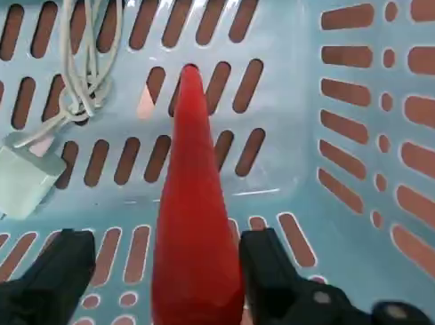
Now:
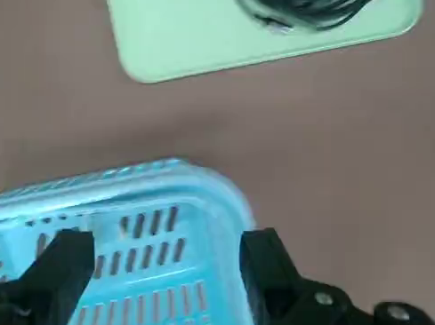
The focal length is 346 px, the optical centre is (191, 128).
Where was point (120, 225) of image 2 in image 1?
[146, 86]
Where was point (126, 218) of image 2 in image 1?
[160, 73]
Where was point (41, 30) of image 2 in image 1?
out of view
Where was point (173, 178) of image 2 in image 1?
out of view
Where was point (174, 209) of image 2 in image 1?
[257, 66]
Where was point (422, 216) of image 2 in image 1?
out of view
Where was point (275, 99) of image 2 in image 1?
out of view
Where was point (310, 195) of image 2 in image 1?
out of view
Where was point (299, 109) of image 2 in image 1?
out of view
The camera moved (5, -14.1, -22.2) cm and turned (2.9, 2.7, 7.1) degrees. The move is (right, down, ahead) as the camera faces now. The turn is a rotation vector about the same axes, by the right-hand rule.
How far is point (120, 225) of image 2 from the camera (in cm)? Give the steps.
Match in image 1: (146, 86)
Lens distortion: small
Without the rotation = (146, 86) rotated by (-2.9, -2.7, -7.1) degrees = (126, 110)
Parallax in y = 110 − 225 = -115 px
Pixels from centre = 110 − 128 = -18 px
Depth = (focal length × move down − pixels from centre × move ahead) ÷ parallax = (346 × (-14.1) − (-18) × (-22.2)) ÷ (-115) = (-4878.6 − 399.6) ÷ (-115) = -5278.2 ÷ (-115) = 45.9 cm
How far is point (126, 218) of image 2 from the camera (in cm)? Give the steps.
Match in image 1: (160, 73)
Lens distortion: small
Without the rotation = (160, 73) rotated by (-2.9, -2.7, -7.1) degrees = (138, 96)
Parallax in y = 96 − 218 = -122 px
Pixels from centre = 96 − 128 = -32 px
Depth = (focal length × move down − pixels from centre × move ahead) ÷ parallax = (346 × (-14.1) − (-32) × (-22.2)) ÷ (-122) = (-4878.6 − 710.4) ÷ (-122) = -5589 ÷ (-122) = 45.8 cm
